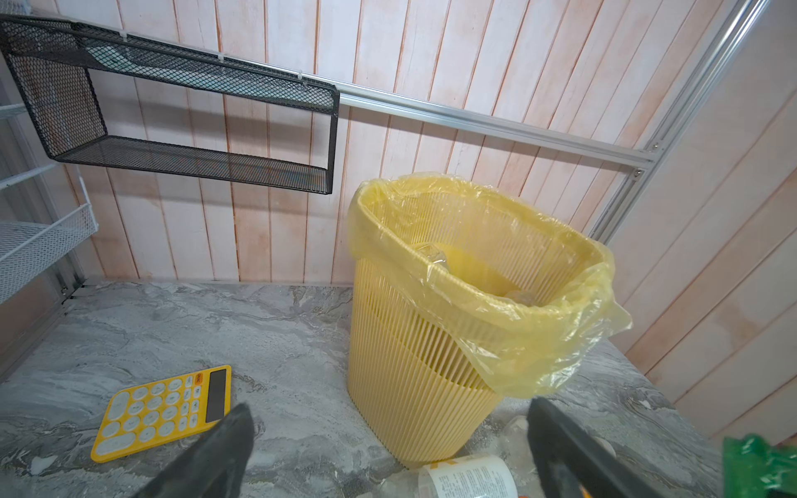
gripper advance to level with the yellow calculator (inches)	6.8
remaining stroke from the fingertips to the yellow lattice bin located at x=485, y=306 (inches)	3.8
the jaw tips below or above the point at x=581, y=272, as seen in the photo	below
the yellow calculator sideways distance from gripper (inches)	11.5 to the left
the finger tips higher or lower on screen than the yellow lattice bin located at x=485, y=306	lower
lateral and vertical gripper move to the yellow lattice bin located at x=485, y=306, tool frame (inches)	2.6 to the right, 1.2 down
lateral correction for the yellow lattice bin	right
